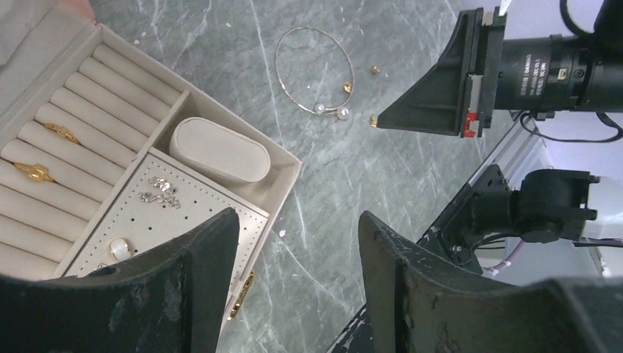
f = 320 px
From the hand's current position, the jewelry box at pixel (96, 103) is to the left.
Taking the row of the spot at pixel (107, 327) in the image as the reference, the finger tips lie above it.
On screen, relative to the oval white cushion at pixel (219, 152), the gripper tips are lower.
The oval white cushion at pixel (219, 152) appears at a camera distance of 0.225m.
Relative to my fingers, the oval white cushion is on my left.
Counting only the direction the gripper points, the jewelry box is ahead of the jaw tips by 0.087m.
